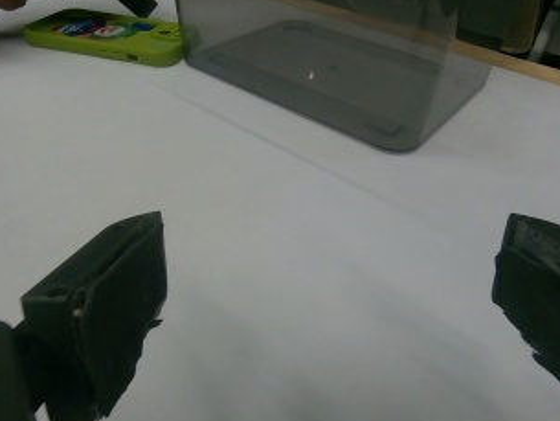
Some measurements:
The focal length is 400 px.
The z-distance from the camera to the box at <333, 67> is 25 centimetres.
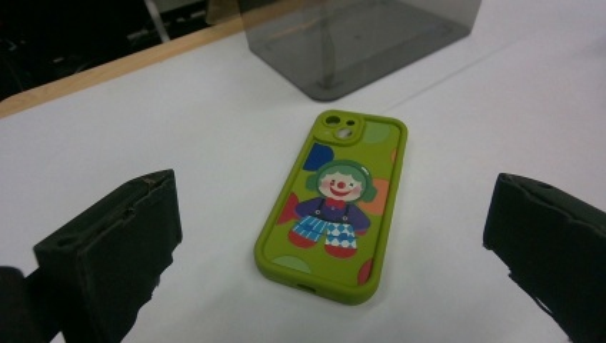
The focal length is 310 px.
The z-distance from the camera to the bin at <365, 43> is 27 centimetres.
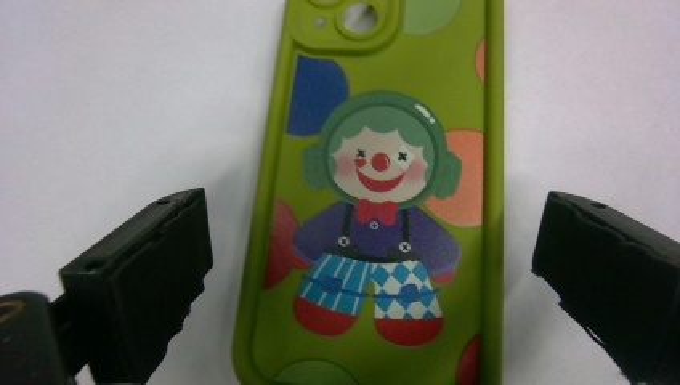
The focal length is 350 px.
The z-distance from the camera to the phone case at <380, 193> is 11 centimetres.
